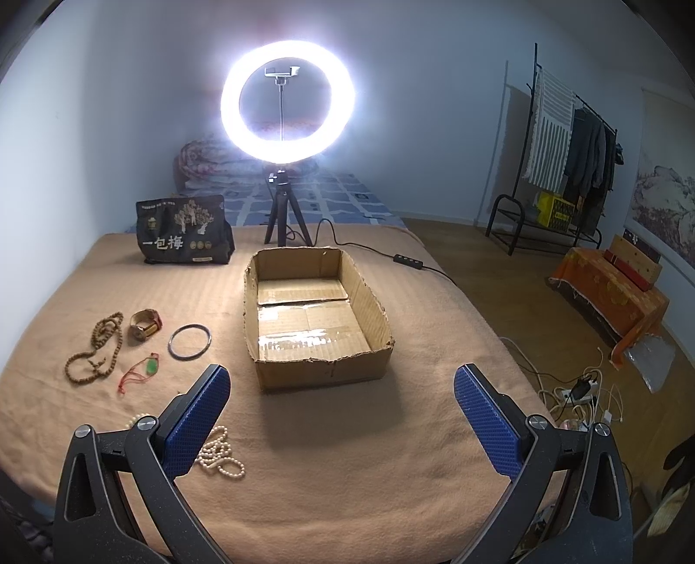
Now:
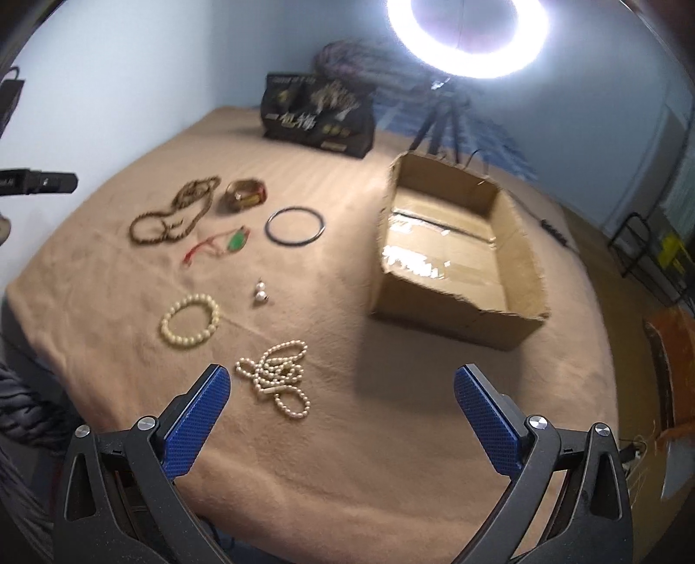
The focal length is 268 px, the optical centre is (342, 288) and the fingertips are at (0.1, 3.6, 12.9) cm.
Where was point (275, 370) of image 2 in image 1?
[211, 451]
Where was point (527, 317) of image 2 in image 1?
[373, 352]
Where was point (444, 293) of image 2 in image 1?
[299, 361]
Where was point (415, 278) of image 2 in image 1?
[280, 356]
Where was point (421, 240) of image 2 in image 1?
[287, 320]
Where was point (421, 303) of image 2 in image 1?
[290, 372]
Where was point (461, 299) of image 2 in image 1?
[313, 360]
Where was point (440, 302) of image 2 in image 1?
[301, 367]
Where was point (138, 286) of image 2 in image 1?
[92, 420]
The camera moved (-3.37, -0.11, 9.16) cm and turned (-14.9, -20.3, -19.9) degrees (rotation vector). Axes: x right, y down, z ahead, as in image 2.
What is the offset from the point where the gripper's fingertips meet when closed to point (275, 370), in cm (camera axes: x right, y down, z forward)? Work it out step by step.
Same point in image 1: (211, 451)
Lens distortion: too large to triangulate
Estimated depth ≈ 20.6 cm
Right of the camera ≈ -5.5 cm
Down from the camera ≈ 6.7 cm
From the fingertips = (right, down, depth) - fingertips = (-5.5, 6.7, 20.6) - (0.1, 3.6, 12.9) = (-5.6, 3.1, 7.7) cm
Would the fingertips close on that exact spot? no
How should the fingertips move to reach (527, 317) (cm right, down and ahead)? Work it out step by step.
Same point in image 1: (373, 352)
Lens distortion: too large to triangulate
Estimated depth ≈ 18.3 cm
Right of the camera ≈ 15.4 cm
Down from the camera ≈ 2.4 cm
From the fingertips = (right, down, depth) - fingertips = (15.4, 2.4, 18.3) - (0.1, 3.6, 12.9) = (15.3, -1.2, 5.4) cm
Would the fingertips close on that exact spot? no
